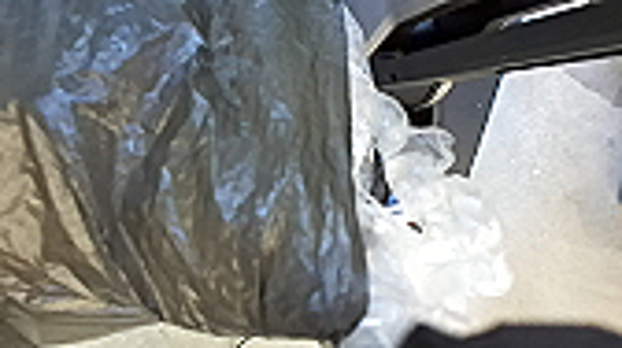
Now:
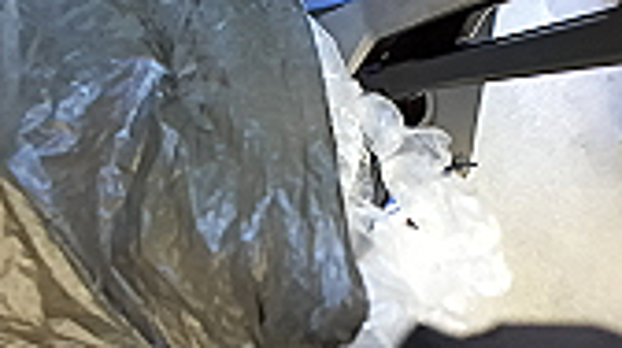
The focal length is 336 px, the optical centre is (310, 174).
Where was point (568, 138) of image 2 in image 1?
[563, 193]
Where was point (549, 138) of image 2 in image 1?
[545, 189]
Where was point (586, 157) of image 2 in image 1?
[578, 214]
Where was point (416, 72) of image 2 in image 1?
[431, 60]
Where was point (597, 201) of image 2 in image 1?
[584, 261]
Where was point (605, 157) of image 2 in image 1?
[596, 218]
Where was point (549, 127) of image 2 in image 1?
[546, 178]
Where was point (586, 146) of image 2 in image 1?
[580, 204]
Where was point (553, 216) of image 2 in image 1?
[538, 267]
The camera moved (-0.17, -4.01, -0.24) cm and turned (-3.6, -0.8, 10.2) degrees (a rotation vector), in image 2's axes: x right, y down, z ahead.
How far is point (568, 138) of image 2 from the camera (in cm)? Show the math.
Same point in image 1: (563, 193)
Lens distortion: small
With the camera's turn undone = (563, 193) rotated by (3.6, 0.8, -10.2) degrees = (569, 126)
Shift in y = 126 - 138 = -12 px
Pixels from centre = 126 - 174 = -48 px
Depth = (focal length · move down - pixels from centre · move ahead) / shift = (336 · (-4.01) - (-48) · (-0.24)) / (-12) = (-1347.36 - 11.52) / (-12) = -1358.88 / (-12) = 113.2 cm
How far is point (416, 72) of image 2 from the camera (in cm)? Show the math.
Same point in image 1: (431, 60)
Lens distortion: small
With the camera's turn undone = (431, 60) rotated by (3.6, 0.8, -10.2) degrees = (415, 15)
Shift in y = 15 - 72 = -57 px
Pixels from centre = 15 - 174 = -159 px
Depth = (focal length · move down - pixels from centre · move ahead) / shift = (336 · (-4.01) - (-159) · (-0.24)) / (-57) = (-1347.36 - 38.16) / (-57) = -1385.52 / (-57) = 24.3 cm
